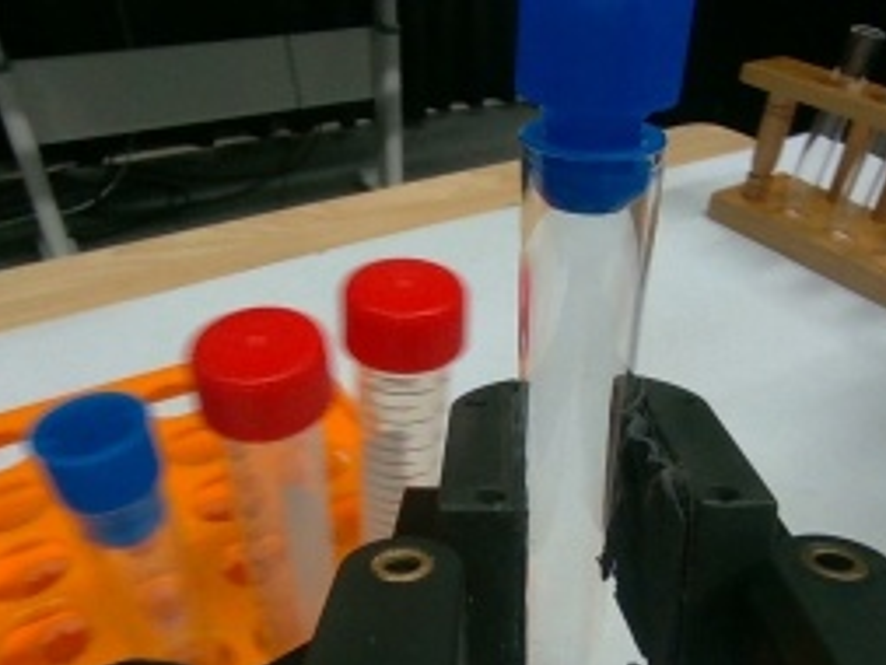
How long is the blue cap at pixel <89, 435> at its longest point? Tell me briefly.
2.3 cm end to end.
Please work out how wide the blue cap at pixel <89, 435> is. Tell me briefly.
Probably around 1.4 cm.
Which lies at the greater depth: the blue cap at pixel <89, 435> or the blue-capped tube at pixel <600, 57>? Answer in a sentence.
The blue cap, it's more distant.
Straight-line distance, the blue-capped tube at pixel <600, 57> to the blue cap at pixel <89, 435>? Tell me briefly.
Approximately 8.7 cm.
